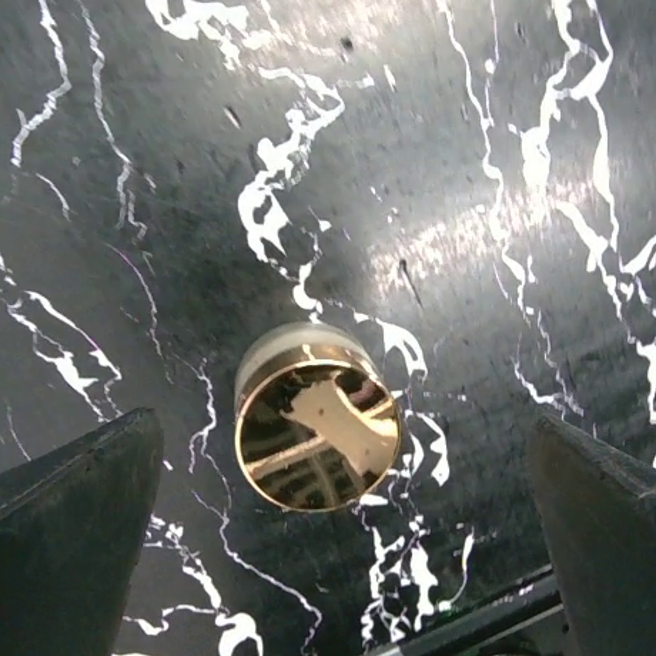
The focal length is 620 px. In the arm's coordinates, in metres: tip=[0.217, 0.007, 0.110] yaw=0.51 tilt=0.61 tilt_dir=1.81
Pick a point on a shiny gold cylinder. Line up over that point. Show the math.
Shiny gold cylinder: pixel (315, 412)
Where the gripper would land: (314, 356)
Offset right in the picture ≈ -0.001 m
Offset up in the picture ≈ -0.018 m
Picture right, in the arm's axes = (cos(yaw), sin(yaw)) = (cos(0.51), sin(0.51)) = (0.873, 0.488)
Picture up, in the arm's axes = (-sin(yaw), cos(yaw)) = (-0.488, 0.873)
Move = offset right × picture right + offset up × picture up = -0.001 × (0.873, 0.488) + (-0.018) × (-0.488, 0.873) = (0.008, -0.016) m
Goal = tip + move = (0.217, 0.007) + (0.008, -0.016) = (0.225, -0.009) m
Length of the move = √(0.008² + (-0.016)²) = 0.018 m
Lined up before moving (within 0.02 m)? 0.018 < 0.02, so yes
